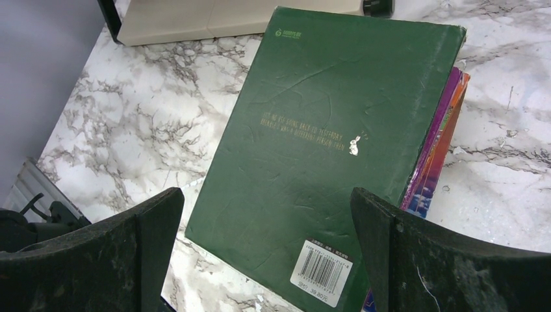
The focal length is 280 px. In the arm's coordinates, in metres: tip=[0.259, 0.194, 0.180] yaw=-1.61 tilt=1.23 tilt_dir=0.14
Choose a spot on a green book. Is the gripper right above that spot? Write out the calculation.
Green book: at (324, 136)
Spot straight below the gripper: (306, 206)
Error right in the picture: about 0.017 m
Error up in the picture: about 0.049 m
Picture right, in the arm's axes = (cos(yaw), sin(yaw)) = (cos(-1.61), sin(-1.61)) = (-0.039, -0.999)
Picture up, in the arm's axes = (-sin(yaw), cos(yaw)) = (0.999, -0.039)
Move = error right * picture right + error up * picture up = 0.017 * (-0.039, -0.999) + 0.049 * (0.999, -0.039) = (0.048, -0.019) m
Target = tip + move = (0.259, 0.194) + (0.048, -0.019) = (0.307, 0.175) m
Length of the move = sqrt(0.048^2 + (-0.019)^2) = 0.052 m
Lined up (within 0.02 m)? 0.052 >= 0.02, so no
